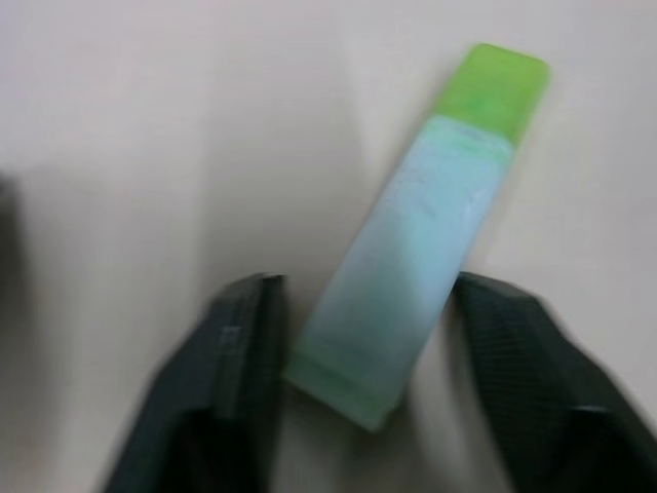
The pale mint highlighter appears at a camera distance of 0.081 m.
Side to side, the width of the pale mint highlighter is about 0.023 m.
